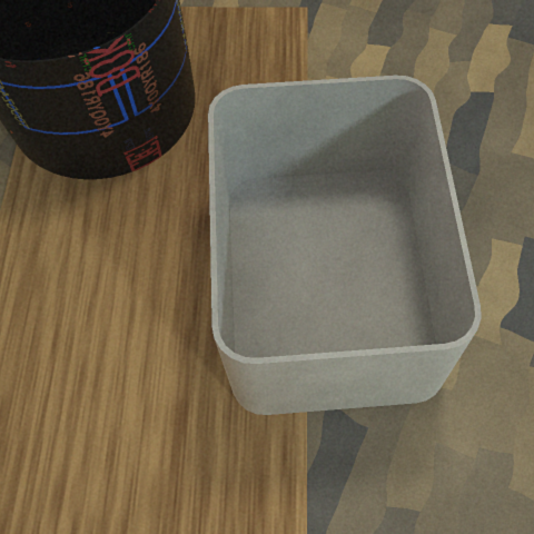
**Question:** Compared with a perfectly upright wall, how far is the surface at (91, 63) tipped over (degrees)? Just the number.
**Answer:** 0

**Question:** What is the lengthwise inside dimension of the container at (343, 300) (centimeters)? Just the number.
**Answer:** 16.2

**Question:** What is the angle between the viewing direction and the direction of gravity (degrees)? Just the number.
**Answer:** 27

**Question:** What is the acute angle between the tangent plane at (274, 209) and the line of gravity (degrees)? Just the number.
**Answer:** 90

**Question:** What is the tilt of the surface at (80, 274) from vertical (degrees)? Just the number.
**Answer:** 90

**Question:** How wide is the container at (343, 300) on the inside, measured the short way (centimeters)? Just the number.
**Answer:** 12.3

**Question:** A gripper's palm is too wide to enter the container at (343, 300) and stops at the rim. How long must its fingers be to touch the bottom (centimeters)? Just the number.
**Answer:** 9.0

